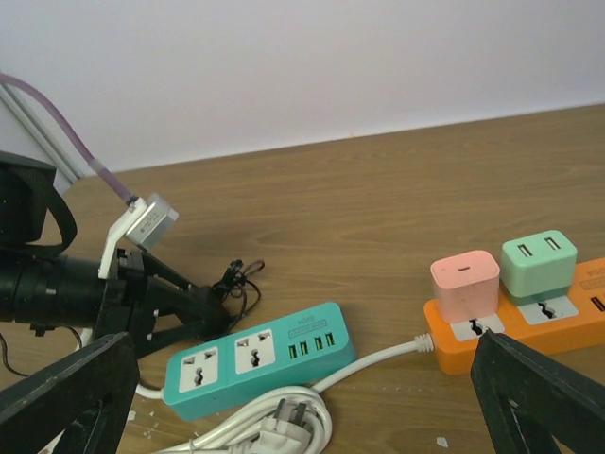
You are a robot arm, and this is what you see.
Scanning the image column by column from right to left, which do you reach first, the orange power strip at (551,326) or the teal power strip at (297,349)?
the orange power strip
Turning the picture a quarter turn clockwise, is the orange power strip at (551,326) then above or below the teal power strip at (297,349)?
below
